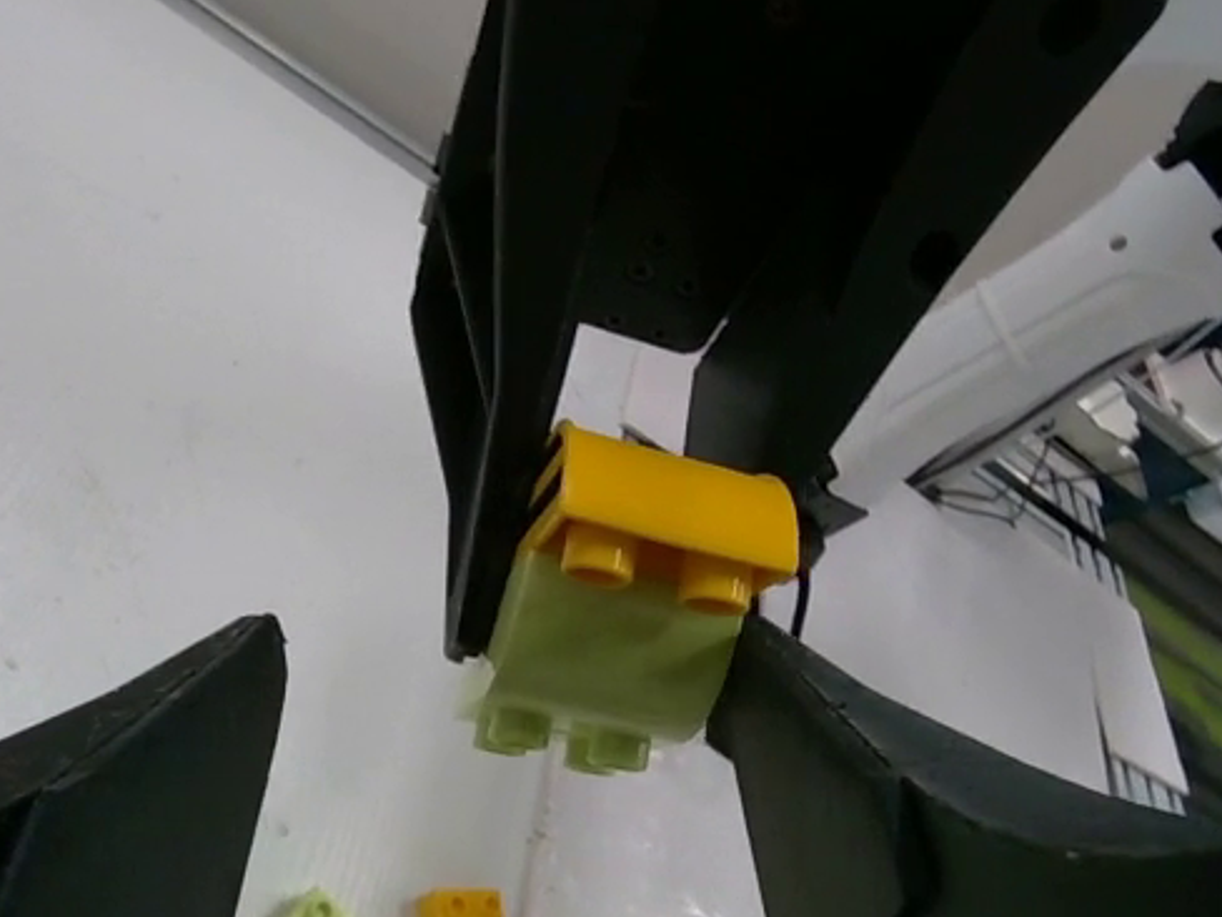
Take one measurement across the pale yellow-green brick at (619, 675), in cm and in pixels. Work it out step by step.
Physical size ≈ 3.2 cm
Opposite edges: (491, 646), (713, 698)
Size in pixels = √((713 − 491)² + (698 − 646)²) = 228 px
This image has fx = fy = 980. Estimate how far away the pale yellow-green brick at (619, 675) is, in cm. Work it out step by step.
Depth = focal length × physical size ÷ size in pixels = 980 × 3.2 ÷ 228 = 13.8 cm
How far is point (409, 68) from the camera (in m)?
0.712
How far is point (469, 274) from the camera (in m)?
0.163
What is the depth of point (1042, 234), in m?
0.712
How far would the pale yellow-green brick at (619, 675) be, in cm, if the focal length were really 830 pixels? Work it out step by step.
Depth = focal length × physical size ÷ size in pixels = 830 × 3.2 ÷ 228 = 11.6 cm
